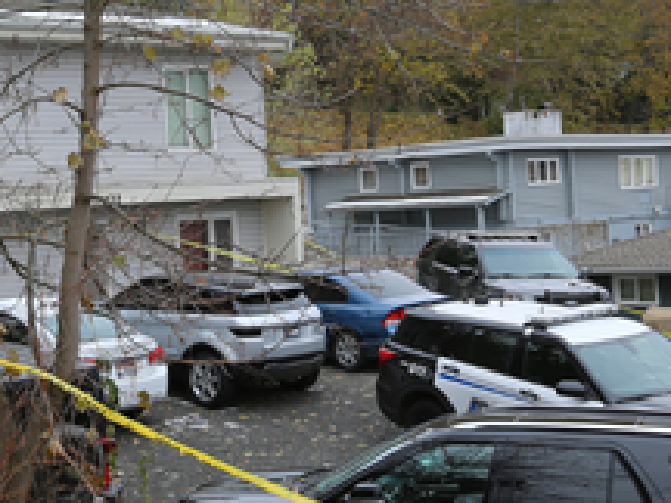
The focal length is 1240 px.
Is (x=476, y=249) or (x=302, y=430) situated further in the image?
(x=476, y=249)

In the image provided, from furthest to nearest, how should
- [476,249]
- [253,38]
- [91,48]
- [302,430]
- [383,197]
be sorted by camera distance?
1. [383,197]
2. [476,249]
3. [302,430]
4. [253,38]
5. [91,48]

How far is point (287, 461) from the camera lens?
12816mm

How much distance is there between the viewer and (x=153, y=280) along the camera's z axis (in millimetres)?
7085

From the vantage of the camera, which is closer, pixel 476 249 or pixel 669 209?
pixel 476 249

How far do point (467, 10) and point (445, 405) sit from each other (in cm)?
639

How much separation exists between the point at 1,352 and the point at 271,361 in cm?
758

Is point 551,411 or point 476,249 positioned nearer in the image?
point 551,411

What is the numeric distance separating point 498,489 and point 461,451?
0.32 meters

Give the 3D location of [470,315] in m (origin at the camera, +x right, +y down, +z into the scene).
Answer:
(1.36, 0.66, 13.09)

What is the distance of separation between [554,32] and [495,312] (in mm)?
32611

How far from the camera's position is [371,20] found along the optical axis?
7179 millimetres

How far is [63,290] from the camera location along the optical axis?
275 inches

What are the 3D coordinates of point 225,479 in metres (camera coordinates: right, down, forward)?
(-1.05, 2.16, 11.62)

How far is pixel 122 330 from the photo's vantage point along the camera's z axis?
7.12 meters

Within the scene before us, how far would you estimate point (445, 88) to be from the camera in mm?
9119

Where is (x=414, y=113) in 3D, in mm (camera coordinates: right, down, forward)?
(515, -931, 8586)

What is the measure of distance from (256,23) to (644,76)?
48.6 metres

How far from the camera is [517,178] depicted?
120ft

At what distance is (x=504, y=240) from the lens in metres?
22.7

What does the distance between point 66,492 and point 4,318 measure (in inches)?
64.0

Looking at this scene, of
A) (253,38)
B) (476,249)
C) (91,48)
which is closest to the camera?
(91,48)

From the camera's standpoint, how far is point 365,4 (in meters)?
7.12
